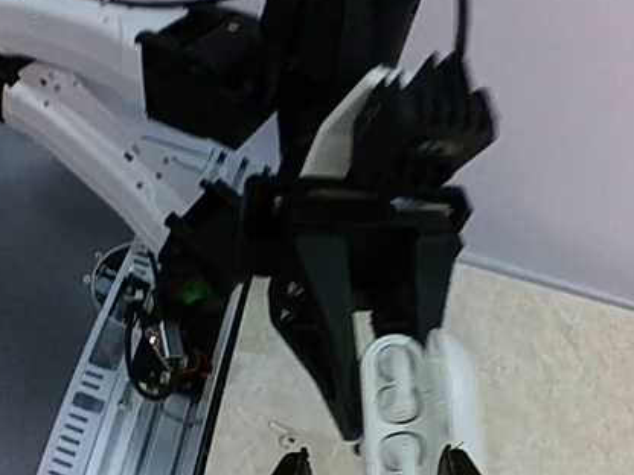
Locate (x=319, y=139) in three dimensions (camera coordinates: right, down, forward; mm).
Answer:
(1, -39, 207)

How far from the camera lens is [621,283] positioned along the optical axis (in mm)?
714

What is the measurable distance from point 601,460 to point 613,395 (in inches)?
3.95

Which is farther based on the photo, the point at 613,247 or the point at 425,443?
the point at 613,247

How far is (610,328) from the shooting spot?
64.5 cm

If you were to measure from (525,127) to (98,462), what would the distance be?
1.784 feet

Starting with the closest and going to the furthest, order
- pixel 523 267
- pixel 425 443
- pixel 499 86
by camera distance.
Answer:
pixel 425 443, pixel 499 86, pixel 523 267

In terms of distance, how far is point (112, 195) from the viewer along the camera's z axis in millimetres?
403

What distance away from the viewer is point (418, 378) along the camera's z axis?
17.4cm

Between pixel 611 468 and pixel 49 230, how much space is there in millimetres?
692

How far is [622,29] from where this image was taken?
0.43 m

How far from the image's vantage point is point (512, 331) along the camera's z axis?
0.60 meters

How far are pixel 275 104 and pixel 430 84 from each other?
0.16 meters

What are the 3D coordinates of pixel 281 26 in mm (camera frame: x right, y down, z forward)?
(-19, -104, 244)

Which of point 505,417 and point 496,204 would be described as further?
point 496,204

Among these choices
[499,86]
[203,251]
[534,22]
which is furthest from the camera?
[499,86]

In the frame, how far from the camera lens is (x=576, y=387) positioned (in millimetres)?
569

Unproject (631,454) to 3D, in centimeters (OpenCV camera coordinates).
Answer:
(37.9, 27.6, 52.2)

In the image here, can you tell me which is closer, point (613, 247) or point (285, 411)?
point (285, 411)

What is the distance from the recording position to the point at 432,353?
0.17 m

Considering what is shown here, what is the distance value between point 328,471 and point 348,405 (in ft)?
1.01

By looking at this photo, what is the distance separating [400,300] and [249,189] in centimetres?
7.7

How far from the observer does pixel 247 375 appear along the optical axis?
1.588ft
